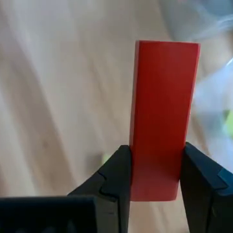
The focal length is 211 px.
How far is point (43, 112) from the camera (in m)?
0.254
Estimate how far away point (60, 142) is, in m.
0.257
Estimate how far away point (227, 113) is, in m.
0.331
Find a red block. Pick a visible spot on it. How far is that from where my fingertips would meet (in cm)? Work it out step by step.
Where the fingertips would meet: at (153, 152), depth ≈ 10.9 cm
Red block: at (162, 116), depth ≈ 9.0 cm
Forward = object depth - fingertip depth = 9.0 - 10.9 = -1.9 cm
Right of the fingertips ≈ 0.2 cm
Down from the fingertips ≈ -1.8 cm
Straight-line distance = √(forward² + right² + down²) = √((-1.9)² + 0.2² + (-1.8)²) = 2.6 cm
